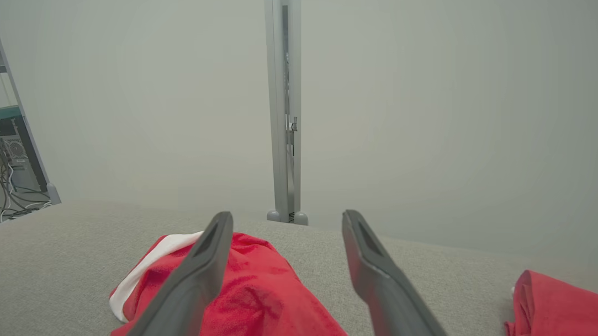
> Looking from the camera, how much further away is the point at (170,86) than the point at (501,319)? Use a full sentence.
Measured from the camera, the point at (170,86) sits behind the point at (501,319) by 47.0 cm.
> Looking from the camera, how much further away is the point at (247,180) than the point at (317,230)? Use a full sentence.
Measured from the camera, the point at (247,180) sits behind the point at (317,230) by 31.6 cm.
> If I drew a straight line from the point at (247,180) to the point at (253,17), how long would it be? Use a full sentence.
The distance separating the point at (247,180) and the point at (253,17) is roughly 38.2 cm.
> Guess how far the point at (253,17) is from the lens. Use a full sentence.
Measured from the camera, the point at (253,17) is 61.8 cm away.
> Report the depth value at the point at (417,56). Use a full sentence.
From the viewpoint of this photo, the point at (417,56) is 56.7 cm away.
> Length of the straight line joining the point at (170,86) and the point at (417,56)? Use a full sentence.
Going straight from the point at (170,86) to the point at (417,56) covers 58.7 cm.
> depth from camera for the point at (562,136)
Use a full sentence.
Relative to the camera, the point at (562,136) sits at a depth of 53.5 cm.
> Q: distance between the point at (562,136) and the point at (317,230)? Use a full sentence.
The distance of the point at (562,136) from the point at (317,230) is about 51.0 cm.
